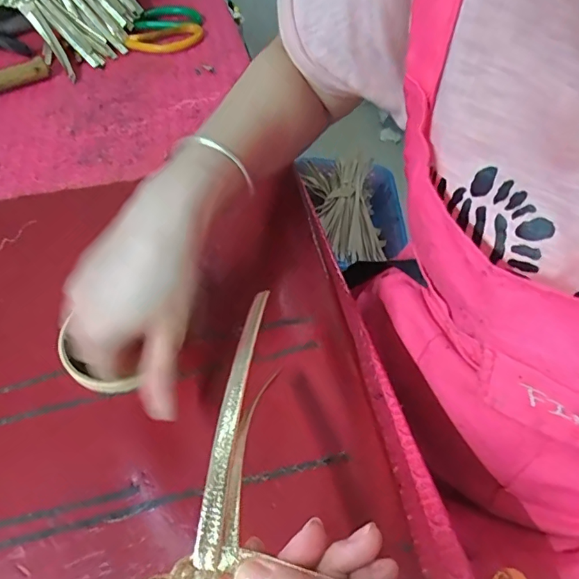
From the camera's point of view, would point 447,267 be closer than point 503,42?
No

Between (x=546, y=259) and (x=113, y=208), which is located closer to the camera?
(x=546, y=259)

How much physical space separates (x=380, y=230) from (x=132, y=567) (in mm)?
1074

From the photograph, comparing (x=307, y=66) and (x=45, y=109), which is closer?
(x=307, y=66)

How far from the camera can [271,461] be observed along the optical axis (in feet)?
0.928

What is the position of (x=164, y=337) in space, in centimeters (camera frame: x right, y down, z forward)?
(-6.8, 2.6, 26.8)

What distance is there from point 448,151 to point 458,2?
0.065 m

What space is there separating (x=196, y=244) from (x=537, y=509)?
0.316 metres

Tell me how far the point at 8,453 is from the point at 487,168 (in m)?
0.311

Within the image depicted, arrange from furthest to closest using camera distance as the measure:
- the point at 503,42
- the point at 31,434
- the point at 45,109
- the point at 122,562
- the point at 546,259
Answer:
1. the point at 45,109
2. the point at 31,434
3. the point at 122,562
4. the point at 546,259
5. the point at 503,42

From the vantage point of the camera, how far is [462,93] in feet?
0.739

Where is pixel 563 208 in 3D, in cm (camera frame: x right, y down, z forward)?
(12.2, -3.6, 21.8)

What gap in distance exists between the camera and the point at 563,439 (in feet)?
0.952

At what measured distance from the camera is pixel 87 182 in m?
0.462

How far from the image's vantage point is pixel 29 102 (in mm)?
536

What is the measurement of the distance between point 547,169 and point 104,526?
285 mm

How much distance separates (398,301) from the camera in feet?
1.321

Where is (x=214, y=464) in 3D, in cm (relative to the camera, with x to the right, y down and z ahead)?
(-3.1, 7.2, 20.3)

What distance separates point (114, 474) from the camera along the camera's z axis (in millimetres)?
283

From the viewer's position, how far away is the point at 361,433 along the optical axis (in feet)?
0.967

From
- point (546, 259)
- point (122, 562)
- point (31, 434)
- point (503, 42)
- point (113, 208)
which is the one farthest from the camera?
point (113, 208)

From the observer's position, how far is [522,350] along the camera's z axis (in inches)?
9.77

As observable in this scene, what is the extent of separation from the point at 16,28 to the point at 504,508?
0.755 meters
